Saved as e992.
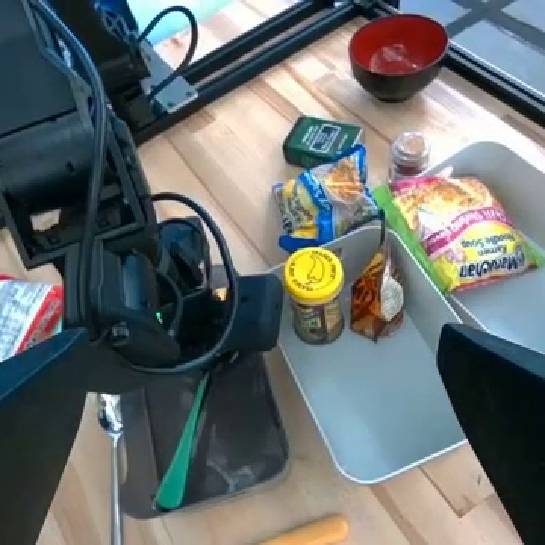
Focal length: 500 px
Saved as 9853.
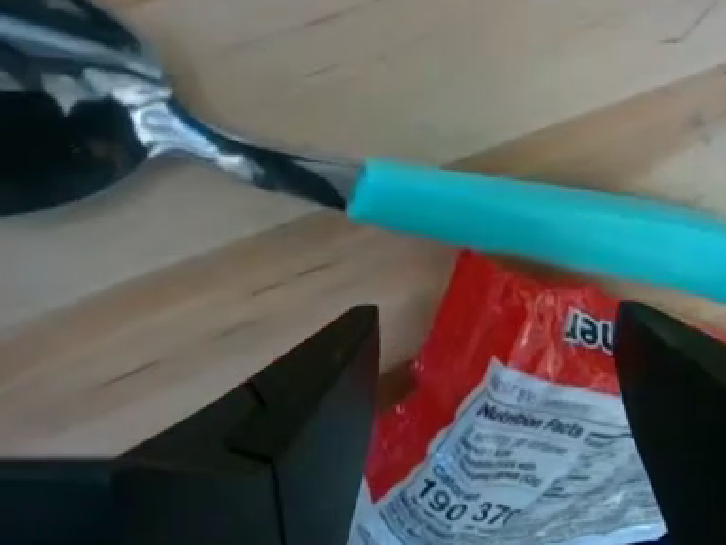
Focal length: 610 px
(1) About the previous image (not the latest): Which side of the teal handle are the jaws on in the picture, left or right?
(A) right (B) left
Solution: (A)
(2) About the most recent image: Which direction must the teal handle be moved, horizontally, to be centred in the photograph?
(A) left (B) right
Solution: (A)
